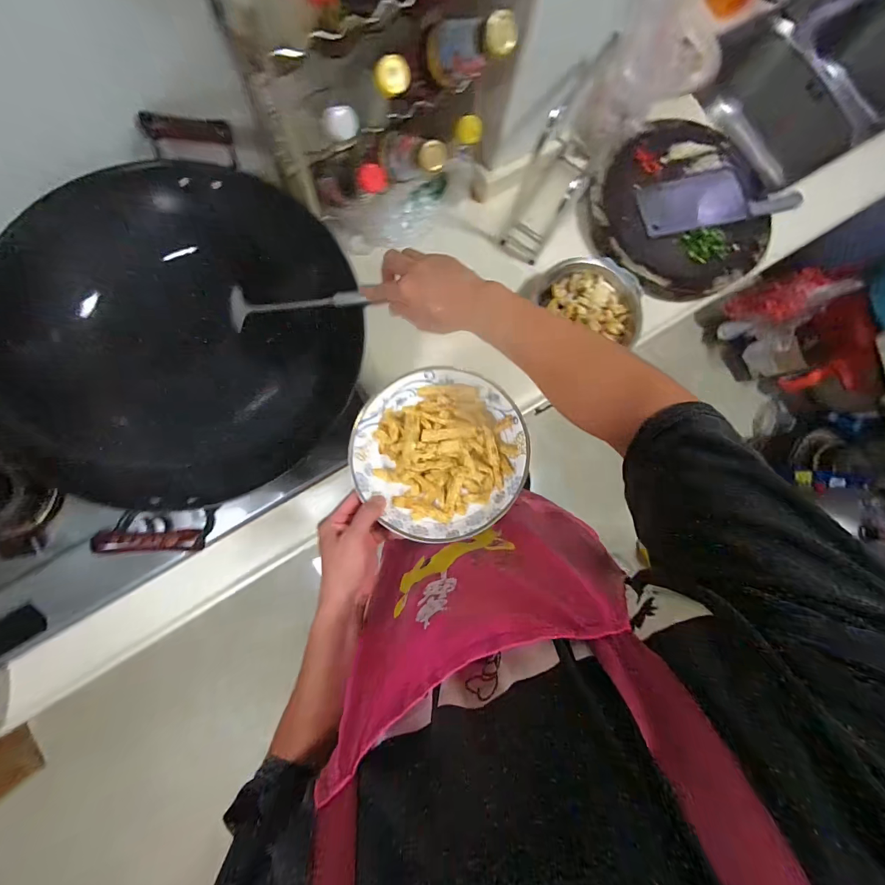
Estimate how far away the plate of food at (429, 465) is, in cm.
45.9
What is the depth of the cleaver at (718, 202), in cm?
75.9
